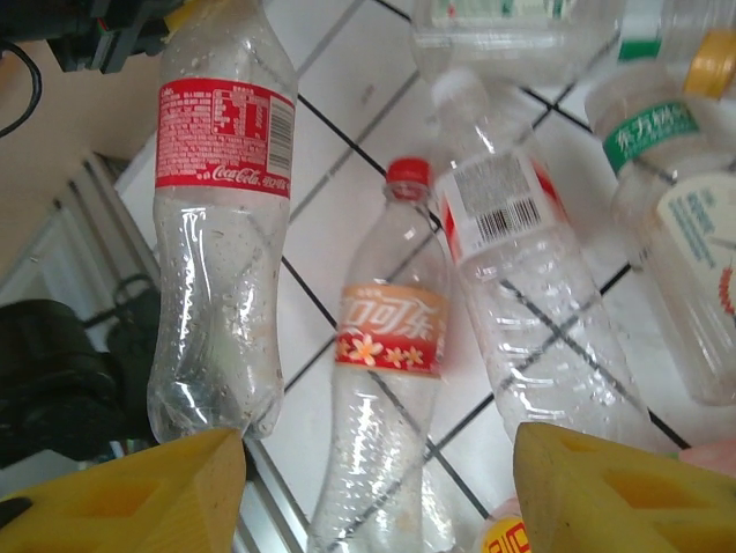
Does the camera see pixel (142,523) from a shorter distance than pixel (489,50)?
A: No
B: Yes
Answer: B
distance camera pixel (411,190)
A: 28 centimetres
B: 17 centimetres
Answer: A
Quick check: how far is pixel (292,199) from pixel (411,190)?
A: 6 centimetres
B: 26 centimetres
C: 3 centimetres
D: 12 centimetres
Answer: D
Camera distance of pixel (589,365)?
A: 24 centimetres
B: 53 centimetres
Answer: A
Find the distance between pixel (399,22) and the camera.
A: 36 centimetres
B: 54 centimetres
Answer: A
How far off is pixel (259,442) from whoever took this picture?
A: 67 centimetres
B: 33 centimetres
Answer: B
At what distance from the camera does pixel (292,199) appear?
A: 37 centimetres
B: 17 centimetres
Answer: A
